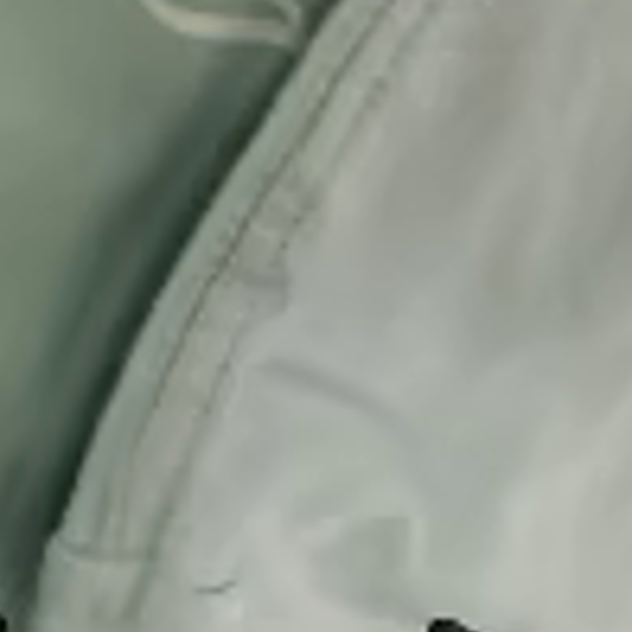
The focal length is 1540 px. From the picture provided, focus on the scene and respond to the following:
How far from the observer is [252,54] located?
6.69 inches

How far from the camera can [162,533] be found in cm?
20.2

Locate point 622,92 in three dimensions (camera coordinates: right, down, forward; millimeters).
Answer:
(43, -31, 220)

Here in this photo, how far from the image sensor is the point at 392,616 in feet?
0.837

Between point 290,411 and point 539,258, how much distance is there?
0.154 feet

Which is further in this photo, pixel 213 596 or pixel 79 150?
pixel 213 596

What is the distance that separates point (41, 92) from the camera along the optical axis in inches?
6.04

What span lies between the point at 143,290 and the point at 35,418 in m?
0.020

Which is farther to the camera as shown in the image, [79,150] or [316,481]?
[316,481]

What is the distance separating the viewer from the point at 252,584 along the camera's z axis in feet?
0.729

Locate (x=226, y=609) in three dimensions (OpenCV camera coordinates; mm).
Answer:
(-13, 43, 221)

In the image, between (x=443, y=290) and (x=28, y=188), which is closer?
(x=28, y=188)

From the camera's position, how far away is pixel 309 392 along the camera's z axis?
20.8 centimetres

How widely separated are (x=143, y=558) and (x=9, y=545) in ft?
0.074

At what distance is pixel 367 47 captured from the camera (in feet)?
0.595

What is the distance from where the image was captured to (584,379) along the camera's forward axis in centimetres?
25.7

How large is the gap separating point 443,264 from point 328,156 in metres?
0.033

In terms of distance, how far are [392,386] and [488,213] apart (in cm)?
2.8

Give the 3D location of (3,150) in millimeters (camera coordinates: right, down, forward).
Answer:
(-31, -17, 154)

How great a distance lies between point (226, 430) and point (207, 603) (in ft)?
0.101

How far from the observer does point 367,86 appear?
7.27 inches
